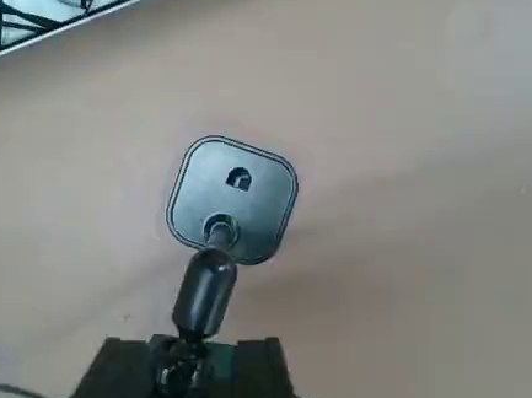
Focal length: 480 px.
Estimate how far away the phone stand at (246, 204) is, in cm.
50.4
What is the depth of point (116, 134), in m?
0.519
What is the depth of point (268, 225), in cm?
50.1
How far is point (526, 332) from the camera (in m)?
0.517
